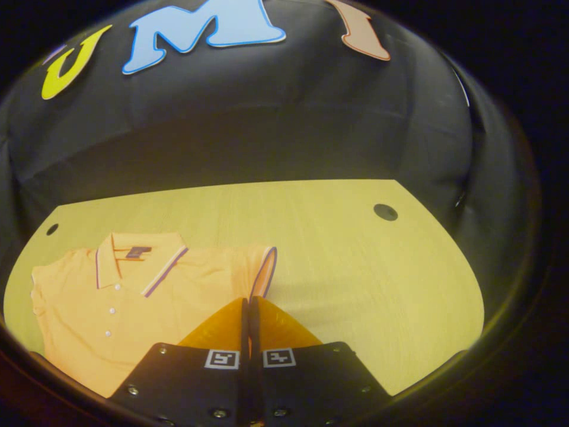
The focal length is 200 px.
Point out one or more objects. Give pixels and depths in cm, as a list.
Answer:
- counter (342, 261): 25.1 cm
- button placket (111, 309): 13.6 cm

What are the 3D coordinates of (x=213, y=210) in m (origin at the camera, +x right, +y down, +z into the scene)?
(-0.128, -0.006, 0.327)

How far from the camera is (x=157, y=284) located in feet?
0.61

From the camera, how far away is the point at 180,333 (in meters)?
0.14

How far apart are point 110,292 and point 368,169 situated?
0.59 metres

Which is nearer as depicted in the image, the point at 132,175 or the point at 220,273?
the point at 220,273

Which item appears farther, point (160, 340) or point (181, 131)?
point (181, 131)

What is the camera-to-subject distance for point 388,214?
339 millimetres

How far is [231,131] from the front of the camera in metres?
0.33

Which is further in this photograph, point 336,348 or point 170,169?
point 170,169

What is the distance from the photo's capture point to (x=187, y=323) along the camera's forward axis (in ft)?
0.48

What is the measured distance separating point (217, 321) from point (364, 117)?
467 millimetres

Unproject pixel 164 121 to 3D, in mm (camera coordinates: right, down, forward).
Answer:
(-228, -217, 280)

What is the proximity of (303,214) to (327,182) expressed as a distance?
14.7cm

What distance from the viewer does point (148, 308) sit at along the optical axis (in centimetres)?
15.6

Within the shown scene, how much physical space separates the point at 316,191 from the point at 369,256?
0.628 feet

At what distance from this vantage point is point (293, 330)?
0.299 ft

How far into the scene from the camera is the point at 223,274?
8.31 inches
